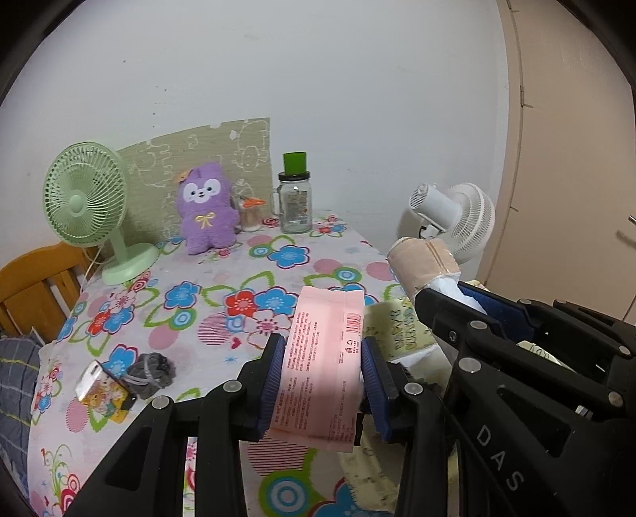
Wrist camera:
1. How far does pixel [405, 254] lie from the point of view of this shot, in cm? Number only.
13.5
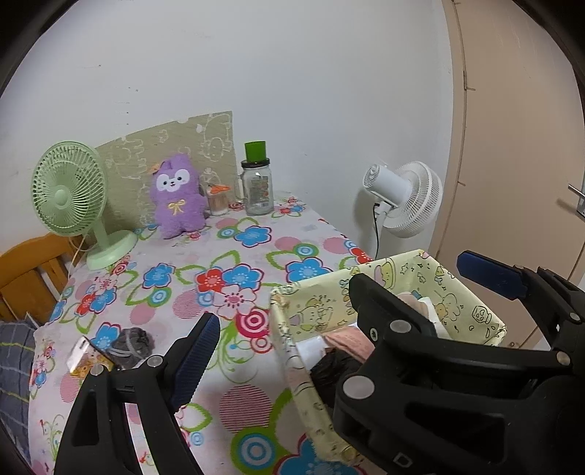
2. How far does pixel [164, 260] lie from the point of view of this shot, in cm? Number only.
41.8
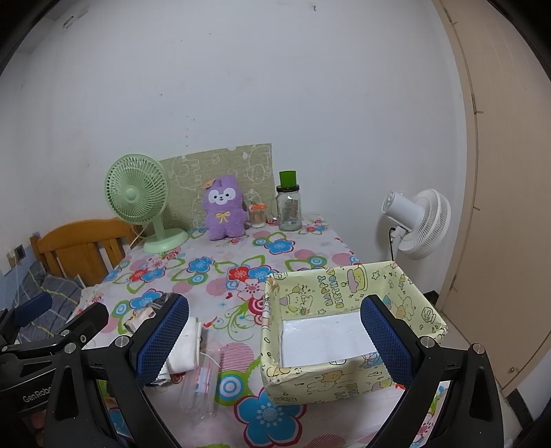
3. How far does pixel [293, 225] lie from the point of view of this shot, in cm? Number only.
66.5
